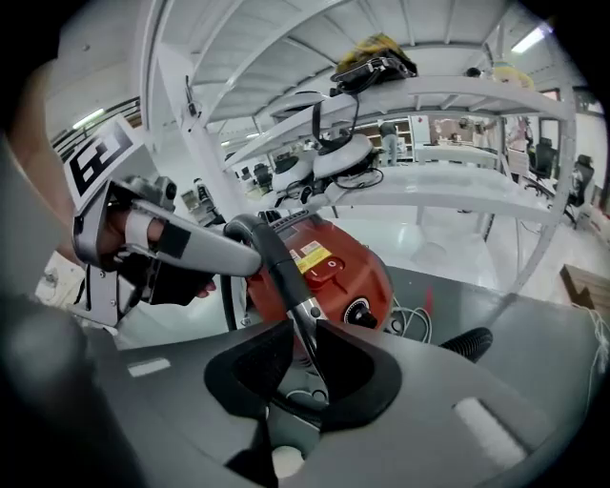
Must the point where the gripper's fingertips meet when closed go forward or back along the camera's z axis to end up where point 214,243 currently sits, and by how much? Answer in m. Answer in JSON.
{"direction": "back", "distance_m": 0.023}

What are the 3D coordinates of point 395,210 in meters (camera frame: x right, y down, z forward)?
(0.920, -0.388, 1.314)

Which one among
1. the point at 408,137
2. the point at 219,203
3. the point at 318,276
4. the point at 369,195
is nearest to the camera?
the point at 318,276

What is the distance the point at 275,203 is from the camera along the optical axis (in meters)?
0.876

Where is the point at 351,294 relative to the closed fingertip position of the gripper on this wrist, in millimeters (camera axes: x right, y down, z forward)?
(62, 4, 58)

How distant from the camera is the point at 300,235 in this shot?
0.267m

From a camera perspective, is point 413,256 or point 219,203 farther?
point 219,203

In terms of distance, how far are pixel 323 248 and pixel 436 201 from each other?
50.7 centimetres

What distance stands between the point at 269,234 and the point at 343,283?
0.346 feet

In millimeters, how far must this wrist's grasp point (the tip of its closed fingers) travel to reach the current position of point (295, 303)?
23

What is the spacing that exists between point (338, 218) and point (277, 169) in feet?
2.876

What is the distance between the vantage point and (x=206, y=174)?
1.065m

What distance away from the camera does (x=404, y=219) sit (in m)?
1.118

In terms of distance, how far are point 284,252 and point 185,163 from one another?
182.79 inches

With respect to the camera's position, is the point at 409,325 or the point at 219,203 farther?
the point at 219,203

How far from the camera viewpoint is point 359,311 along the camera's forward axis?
0.166 metres

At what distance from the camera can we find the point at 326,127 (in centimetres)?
87.2

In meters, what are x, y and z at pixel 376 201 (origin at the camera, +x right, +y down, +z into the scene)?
(0.293, -0.193, 0.548)

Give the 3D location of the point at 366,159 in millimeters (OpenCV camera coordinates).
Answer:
(307, -444, 626)

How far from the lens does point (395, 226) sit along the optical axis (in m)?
1.087

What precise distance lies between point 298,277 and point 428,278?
0.692 meters

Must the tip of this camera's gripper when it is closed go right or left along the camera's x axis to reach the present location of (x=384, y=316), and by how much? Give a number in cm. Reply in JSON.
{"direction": "right", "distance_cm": 12.6}

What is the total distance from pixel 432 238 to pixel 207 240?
1215 mm

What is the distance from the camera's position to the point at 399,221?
1.120m

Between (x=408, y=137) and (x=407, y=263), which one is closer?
(x=407, y=263)

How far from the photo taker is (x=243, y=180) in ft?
15.450

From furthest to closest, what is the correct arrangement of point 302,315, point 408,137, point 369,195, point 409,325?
1. point 408,137
2. point 369,195
3. point 409,325
4. point 302,315
